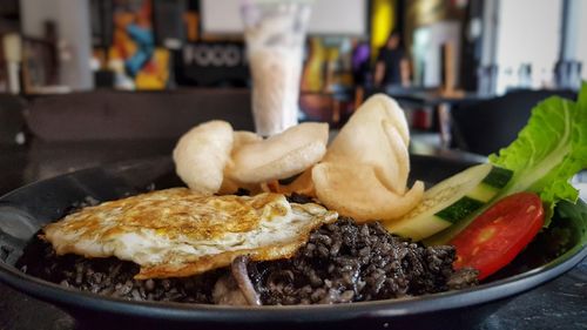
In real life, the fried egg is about 4.6 inches long.
